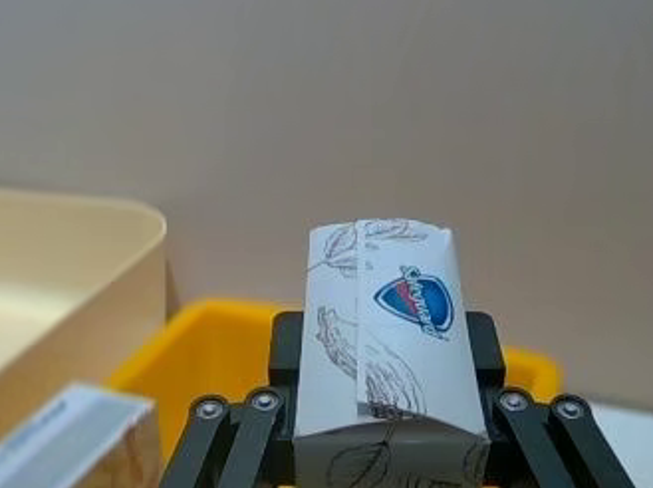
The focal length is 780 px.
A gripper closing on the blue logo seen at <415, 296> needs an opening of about 1.4 cm.
